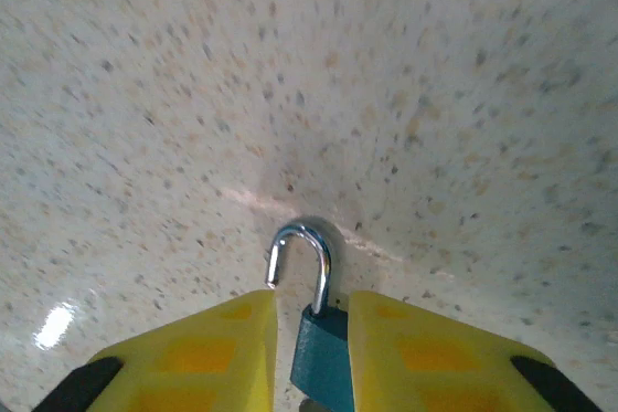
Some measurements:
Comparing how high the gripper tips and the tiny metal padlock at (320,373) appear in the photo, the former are higher.
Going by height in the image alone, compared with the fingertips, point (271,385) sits lower.
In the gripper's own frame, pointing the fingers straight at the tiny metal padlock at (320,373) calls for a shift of 0.3 cm to the right and 3.7 cm down.
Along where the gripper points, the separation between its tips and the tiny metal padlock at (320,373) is 1.2 cm.
